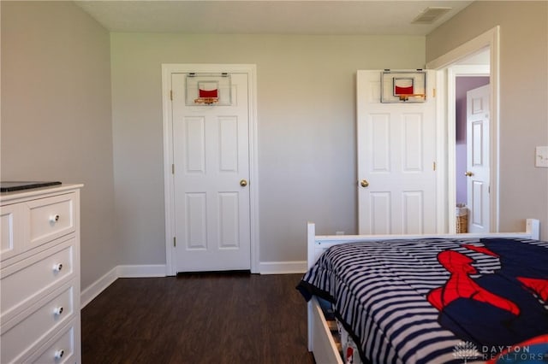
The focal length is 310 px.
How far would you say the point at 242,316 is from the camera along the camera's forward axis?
2.28m

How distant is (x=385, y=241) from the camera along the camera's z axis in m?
1.71

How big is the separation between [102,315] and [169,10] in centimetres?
244

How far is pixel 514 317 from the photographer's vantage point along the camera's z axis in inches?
34.0

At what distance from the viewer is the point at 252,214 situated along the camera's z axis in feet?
10.3

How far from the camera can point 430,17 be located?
8.91 ft

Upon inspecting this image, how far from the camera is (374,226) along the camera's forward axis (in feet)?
9.90

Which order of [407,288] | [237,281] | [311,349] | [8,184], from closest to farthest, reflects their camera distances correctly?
[407,288]
[8,184]
[311,349]
[237,281]

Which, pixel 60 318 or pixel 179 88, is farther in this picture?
pixel 179 88

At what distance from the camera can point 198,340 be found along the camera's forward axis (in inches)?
78.2

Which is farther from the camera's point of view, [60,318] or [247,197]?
[247,197]

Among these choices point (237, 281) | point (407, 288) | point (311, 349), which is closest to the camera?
point (407, 288)

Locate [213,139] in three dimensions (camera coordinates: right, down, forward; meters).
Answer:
(-0.59, -0.42, 3.07)

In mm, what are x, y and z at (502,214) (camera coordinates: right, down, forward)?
(1591, 230, 2180)

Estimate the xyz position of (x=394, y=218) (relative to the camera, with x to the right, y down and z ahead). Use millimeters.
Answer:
(1164, 352, 3023)

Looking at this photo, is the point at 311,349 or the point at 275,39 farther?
the point at 275,39

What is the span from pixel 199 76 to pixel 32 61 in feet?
4.46

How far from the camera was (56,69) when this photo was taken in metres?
2.18

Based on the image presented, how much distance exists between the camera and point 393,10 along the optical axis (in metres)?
2.60

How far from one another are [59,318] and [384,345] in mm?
1433

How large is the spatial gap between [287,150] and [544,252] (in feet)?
6.97

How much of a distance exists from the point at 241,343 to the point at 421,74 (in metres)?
2.79

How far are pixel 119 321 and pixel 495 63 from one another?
3206mm
